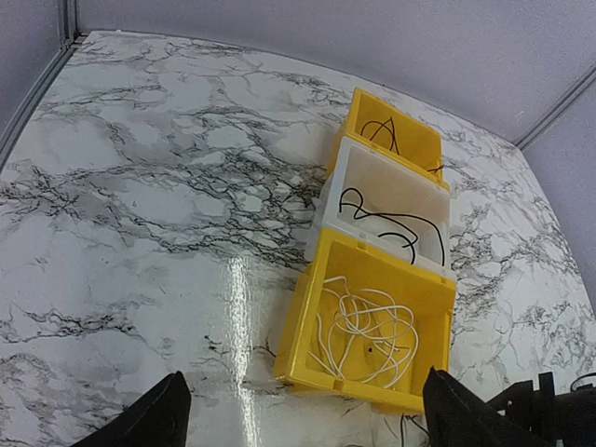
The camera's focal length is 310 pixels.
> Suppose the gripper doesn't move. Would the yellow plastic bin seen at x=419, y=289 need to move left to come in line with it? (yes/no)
Yes
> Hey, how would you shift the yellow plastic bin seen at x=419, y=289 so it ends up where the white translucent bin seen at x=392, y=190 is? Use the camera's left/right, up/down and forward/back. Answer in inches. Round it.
0 inches left; 4 inches up; 3 inches forward
